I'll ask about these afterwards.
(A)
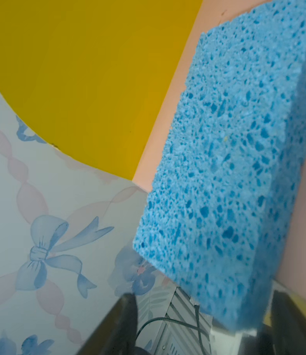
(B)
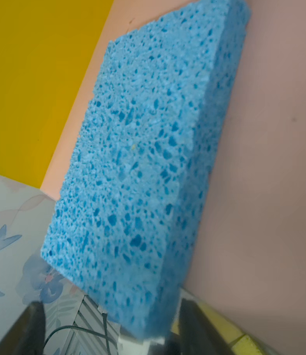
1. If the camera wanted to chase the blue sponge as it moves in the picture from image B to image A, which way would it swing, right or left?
right
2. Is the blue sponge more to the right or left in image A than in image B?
right
